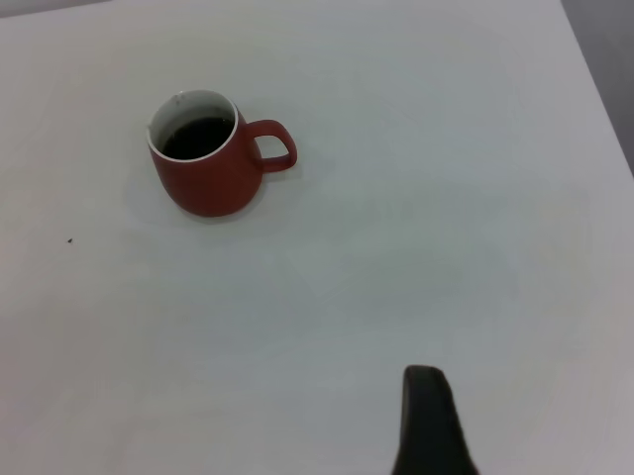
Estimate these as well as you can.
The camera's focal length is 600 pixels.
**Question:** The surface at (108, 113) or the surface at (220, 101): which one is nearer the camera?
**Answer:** the surface at (220, 101)

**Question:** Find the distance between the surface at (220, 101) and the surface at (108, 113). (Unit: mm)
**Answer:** 163 millimeters

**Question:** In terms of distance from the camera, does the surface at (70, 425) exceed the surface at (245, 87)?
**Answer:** no

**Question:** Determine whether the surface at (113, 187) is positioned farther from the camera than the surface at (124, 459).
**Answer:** yes

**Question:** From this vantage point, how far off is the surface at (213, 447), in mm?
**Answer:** 465 millimeters

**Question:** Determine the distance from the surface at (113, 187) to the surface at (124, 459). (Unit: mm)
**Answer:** 263 millimeters

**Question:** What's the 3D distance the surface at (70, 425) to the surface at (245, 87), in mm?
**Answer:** 375 millimeters

